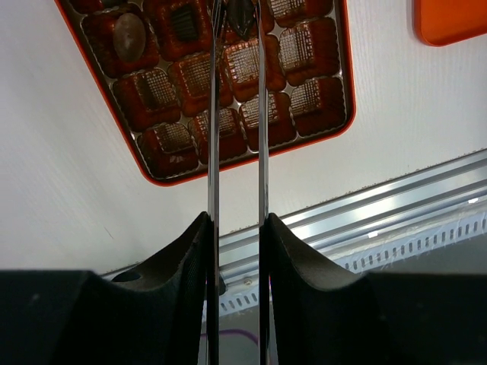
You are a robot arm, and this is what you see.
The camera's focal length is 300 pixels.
[request] From which side should air be blown at the brown round to move it toward the photo's middle, right or left?
[reply] left
[request] Which direction, left or right, do you sweep the brown round to get it farther from the gripper, as the camera sees it?
[reply] left
[request] Would a small leftward step of the gripper, as seen by the wrist camera, shrink its side-to-side gap to the dark square?
[reply] yes
